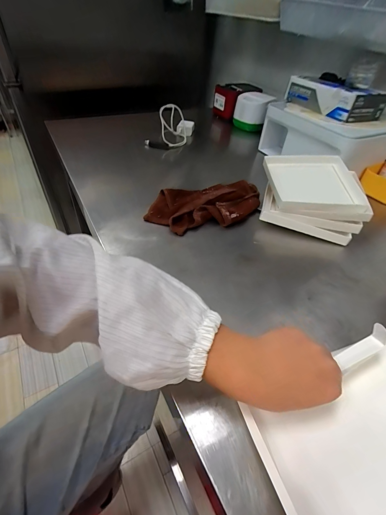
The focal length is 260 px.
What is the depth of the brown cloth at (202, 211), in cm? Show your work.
Endpoints: (143, 216), (260, 203)
Physical size: about 25.6 cm
Apparent size = sqrt((260 - 143)^2 + (216 - 203)^2) = 118 px
Depth = focal length * physical size / apparent size = 260 * 25.6 / 118 = 56.4 cm
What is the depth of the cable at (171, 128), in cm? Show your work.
Endpoints: (177, 105), (156, 149)
Physical size: about 15.9 cm
Apparent size = sqrt((177 - 156)^2 + (149 - 105)^2) = 49 px
Depth = focal length * physical size / apparent size = 260 * 15.9 / 49 = 84.4 cm
